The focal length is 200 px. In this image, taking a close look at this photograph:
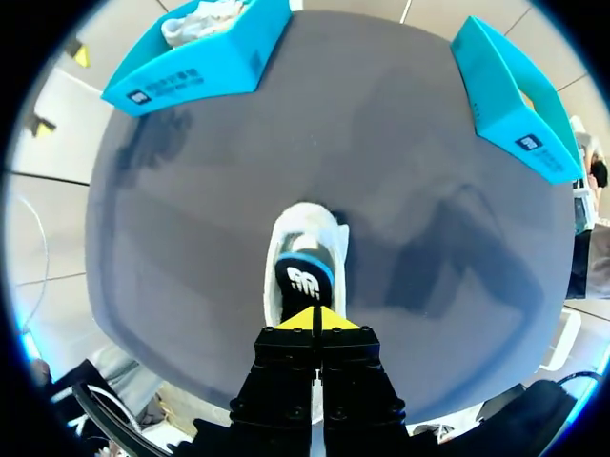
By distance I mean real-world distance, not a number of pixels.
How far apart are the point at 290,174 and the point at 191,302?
0.26 m

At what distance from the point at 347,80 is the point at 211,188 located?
0.929ft

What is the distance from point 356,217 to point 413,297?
0.482 ft

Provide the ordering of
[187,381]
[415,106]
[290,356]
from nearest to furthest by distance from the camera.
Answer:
[290,356]
[415,106]
[187,381]

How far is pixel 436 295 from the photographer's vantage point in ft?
0.86

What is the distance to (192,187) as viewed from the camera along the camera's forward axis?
0.27 meters

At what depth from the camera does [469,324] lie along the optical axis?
262 millimetres

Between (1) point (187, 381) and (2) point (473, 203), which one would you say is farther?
(1) point (187, 381)

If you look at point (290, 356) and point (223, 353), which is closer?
point (290, 356)

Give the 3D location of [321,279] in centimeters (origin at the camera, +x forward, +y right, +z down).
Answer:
(16.9, 0.3, 3.9)

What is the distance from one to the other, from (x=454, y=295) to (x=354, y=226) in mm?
207

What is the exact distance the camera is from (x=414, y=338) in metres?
0.27

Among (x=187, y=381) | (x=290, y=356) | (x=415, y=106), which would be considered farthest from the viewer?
(x=187, y=381)

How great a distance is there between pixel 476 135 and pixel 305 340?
0.42 meters

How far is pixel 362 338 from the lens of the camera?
77mm

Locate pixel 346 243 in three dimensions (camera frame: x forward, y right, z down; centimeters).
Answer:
(25.8, 3.7, 1.2)

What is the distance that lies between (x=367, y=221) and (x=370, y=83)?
238 millimetres

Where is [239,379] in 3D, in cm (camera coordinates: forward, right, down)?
(27.5, -14.3, 26.5)

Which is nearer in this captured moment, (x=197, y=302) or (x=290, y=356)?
(x=290, y=356)

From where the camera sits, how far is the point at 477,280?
0.854 ft

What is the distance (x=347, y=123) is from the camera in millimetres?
263

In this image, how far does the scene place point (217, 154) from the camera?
0.27m

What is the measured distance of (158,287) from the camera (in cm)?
27.8
